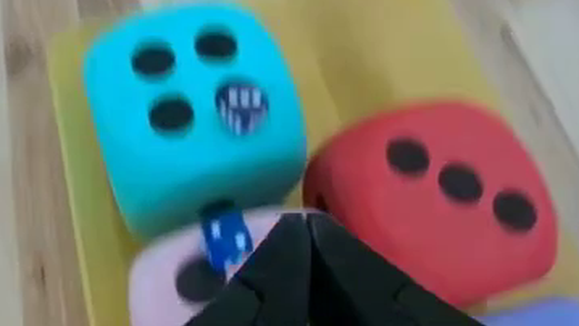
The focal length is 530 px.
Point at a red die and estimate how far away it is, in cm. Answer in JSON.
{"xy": [424, 176], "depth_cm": 19.5}
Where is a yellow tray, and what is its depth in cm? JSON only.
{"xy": [368, 31], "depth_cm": 32.7}
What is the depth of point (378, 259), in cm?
8.2
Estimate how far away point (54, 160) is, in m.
0.272
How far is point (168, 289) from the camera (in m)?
0.171
